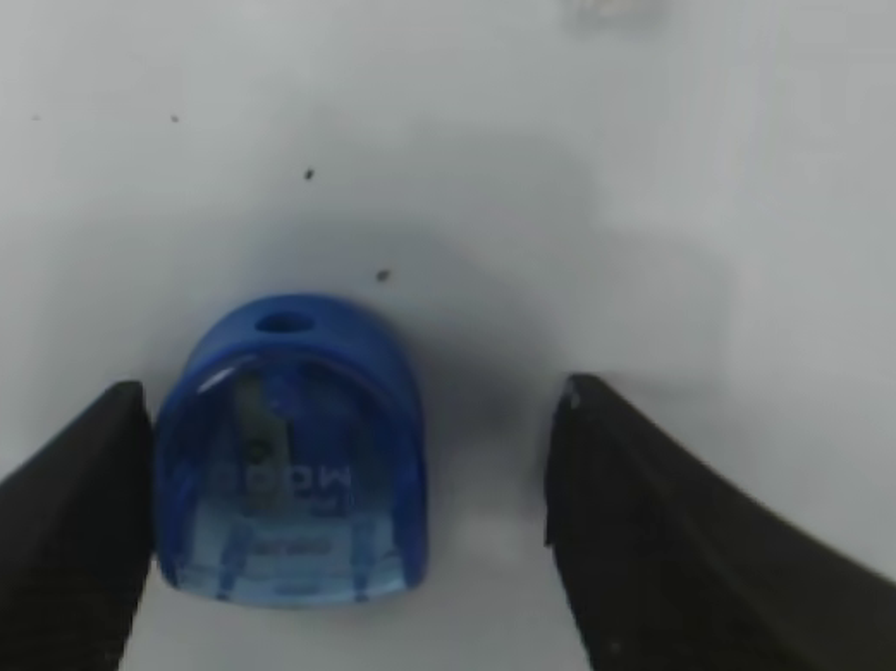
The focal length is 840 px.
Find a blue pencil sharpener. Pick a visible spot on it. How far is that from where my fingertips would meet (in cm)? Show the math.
Where the fingertips would meet: pixel (348, 402), depth ≈ 12.1 cm
Blue pencil sharpener: pixel (289, 434), depth ≈ 10.6 cm
Forward = object depth - fingertip depth = 10.6 - 12.1 = -1.5 cm
Right of the fingertips ≈ -0.7 cm
Down from the fingertips ≈ 0.1 cm
Distance = sqrt(forward^2 + right^2 + down^2) = sqrt((-1.5)^2 + (-0.7)^2 + 0.1^2) = 1.7 cm
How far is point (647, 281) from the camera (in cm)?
11.8
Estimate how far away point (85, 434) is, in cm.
9.9
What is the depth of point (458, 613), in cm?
13.3
